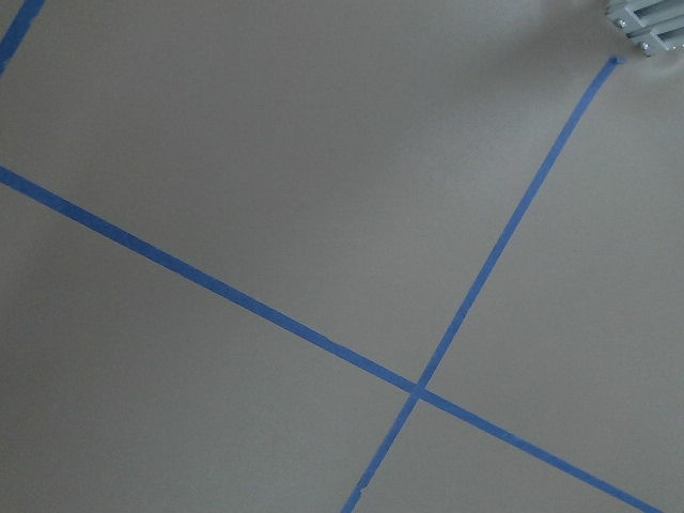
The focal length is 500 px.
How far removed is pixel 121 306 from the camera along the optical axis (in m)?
0.369

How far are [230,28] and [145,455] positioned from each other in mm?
332

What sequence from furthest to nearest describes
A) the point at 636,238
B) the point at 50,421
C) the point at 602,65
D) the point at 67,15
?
the point at 636,238
the point at 602,65
the point at 50,421
the point at 67,15

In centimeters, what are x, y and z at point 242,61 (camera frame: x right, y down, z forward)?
(-7.4, -14.6, 36.6)

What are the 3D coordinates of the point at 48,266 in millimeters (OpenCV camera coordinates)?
(-208, 5, 352)

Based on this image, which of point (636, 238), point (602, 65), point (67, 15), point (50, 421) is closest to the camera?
point (67, 15)

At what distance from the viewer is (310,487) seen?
1.423 feet

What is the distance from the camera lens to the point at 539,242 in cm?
45.8

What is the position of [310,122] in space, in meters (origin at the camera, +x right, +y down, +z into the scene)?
(-0.025, -0.106, 0.386)

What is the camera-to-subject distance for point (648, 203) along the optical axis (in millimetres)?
484

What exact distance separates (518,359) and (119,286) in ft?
1.169

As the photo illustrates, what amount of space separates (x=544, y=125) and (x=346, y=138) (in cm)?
18.3

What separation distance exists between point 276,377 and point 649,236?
1.269 feet

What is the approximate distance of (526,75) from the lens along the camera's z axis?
428 millimetres

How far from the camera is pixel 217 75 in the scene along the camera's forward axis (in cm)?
36.3

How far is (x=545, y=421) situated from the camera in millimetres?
492

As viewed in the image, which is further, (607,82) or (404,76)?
(607,82)

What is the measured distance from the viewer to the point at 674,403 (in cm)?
53.6

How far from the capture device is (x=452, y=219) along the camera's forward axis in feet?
1.414

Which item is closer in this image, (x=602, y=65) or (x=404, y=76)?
(x=404, y=76)

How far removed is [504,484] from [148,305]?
378 mm

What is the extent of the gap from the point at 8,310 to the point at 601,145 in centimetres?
50.8

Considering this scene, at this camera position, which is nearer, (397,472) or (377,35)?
(377,35)
